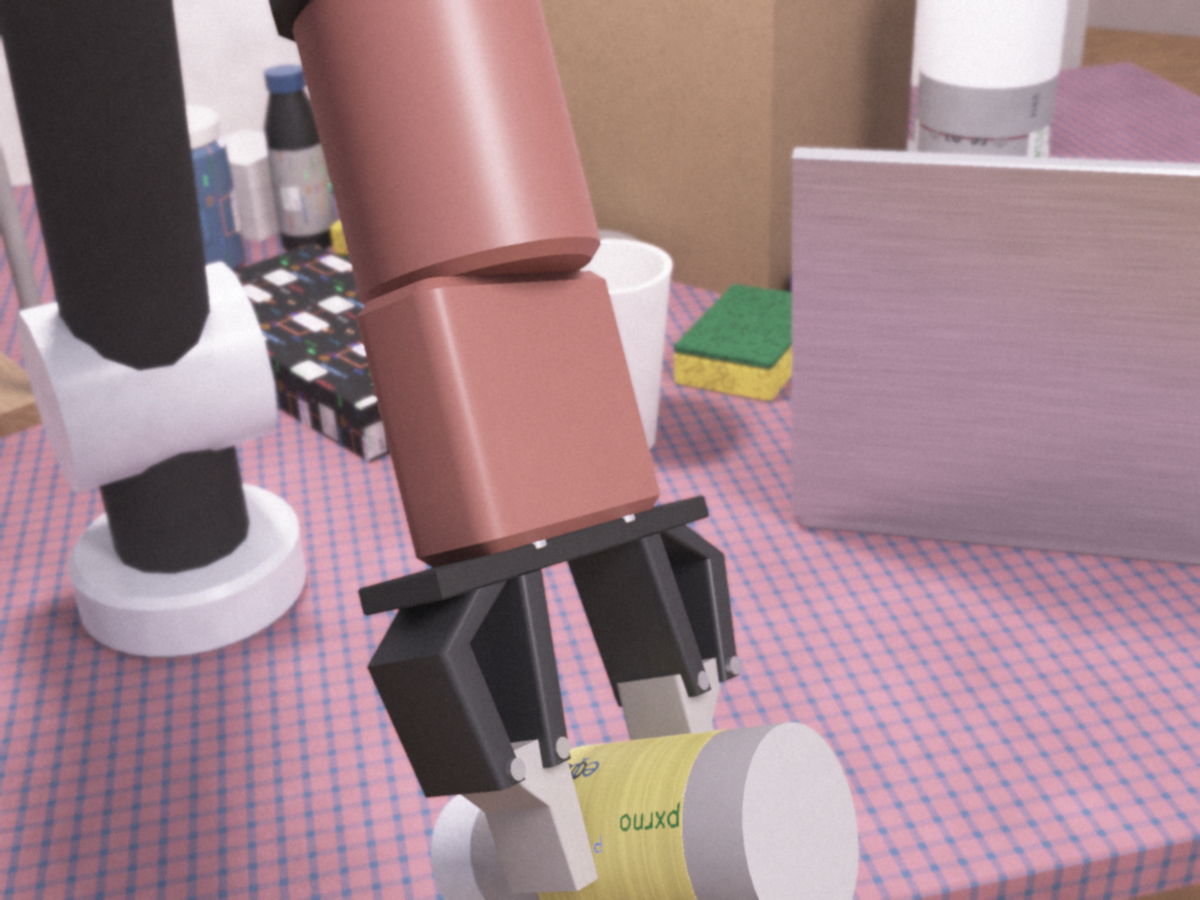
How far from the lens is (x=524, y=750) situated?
303 mm

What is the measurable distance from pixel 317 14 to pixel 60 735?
0.443 metres

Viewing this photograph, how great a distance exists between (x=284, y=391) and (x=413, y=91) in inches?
23.97

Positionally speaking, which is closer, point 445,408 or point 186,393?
point 445,408

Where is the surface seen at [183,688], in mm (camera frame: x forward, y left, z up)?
(683, 194, -111)

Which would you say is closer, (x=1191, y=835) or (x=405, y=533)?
(x=1191, y=835)

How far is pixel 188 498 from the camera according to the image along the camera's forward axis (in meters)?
0.687

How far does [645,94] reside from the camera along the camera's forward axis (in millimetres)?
1005

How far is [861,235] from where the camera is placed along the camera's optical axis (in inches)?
25.73

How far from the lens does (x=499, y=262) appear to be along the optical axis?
315mm

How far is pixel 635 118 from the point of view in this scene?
3.342ft

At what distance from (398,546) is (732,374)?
0.244 metres

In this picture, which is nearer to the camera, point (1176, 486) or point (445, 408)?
point (445, 408)

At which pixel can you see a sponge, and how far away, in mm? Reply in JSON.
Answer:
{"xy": [739, 344], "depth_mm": 906}

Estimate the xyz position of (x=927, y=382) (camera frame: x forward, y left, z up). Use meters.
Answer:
(0.698, -0.156, 0.032)

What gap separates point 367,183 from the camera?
1.045ft

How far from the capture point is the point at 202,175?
3.458ft

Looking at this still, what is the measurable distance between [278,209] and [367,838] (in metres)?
0.649
